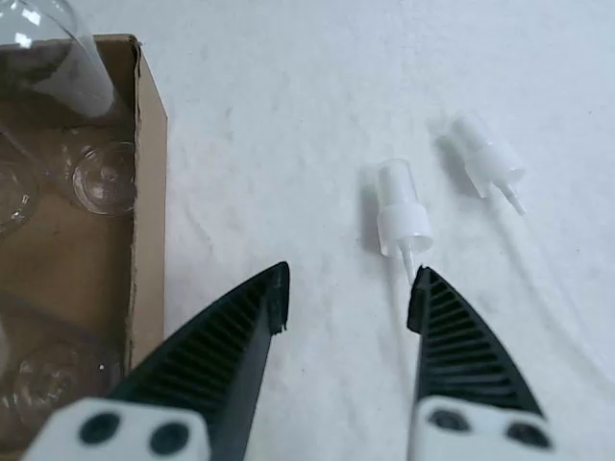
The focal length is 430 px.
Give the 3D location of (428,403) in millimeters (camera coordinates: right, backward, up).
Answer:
(21, -83, -33)

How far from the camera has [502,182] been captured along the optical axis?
0.200 m

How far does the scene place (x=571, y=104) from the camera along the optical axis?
241 millimetres

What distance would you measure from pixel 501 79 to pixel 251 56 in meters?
0.142

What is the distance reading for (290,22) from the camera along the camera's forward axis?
0.847 feet

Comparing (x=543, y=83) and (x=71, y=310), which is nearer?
(x=71, y=310)

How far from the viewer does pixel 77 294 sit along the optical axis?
0.595ft

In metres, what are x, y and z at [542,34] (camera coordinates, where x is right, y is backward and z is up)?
(0.137, -0.264, 0.120)

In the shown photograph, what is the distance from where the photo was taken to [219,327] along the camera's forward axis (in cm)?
9.6

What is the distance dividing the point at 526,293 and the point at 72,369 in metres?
0.190

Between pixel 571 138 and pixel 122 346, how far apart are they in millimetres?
239

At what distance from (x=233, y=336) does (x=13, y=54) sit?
0.102 m

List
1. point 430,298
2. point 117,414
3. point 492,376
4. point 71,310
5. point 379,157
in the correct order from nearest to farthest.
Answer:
point 117,414, point 492,376, point 430,298, point 71,310, point 379,157

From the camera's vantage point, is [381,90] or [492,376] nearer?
[492,376]

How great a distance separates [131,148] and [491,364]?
181 millimetres

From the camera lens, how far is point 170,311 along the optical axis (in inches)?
7.11

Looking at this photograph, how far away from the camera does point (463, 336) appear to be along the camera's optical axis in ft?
0.359

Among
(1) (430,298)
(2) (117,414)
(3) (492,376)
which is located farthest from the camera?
(1) (430,298)

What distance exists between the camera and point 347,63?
24.6 cm

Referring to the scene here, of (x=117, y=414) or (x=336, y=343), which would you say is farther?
(x=336, y=343)

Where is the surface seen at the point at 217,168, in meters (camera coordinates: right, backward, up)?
(-0.049, -0.212, 0.030)

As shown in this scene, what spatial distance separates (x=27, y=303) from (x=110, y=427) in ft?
0.462

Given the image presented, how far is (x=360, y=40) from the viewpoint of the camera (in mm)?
254
